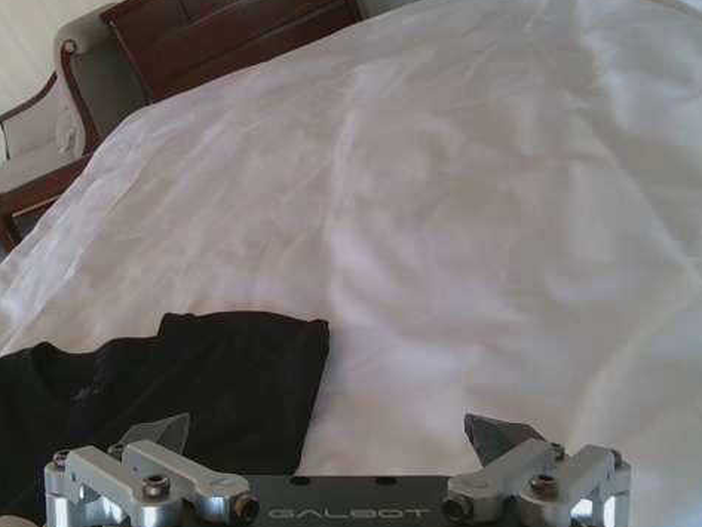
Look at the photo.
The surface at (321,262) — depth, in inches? 21.2 inches.
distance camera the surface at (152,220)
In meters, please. Close to 0.791 meters.
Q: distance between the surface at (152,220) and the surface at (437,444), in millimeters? I get 585 millimeters.
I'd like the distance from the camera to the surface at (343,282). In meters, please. It's about 0.500 meters away.
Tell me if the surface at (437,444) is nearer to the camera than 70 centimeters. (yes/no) yes
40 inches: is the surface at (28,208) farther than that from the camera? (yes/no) yes
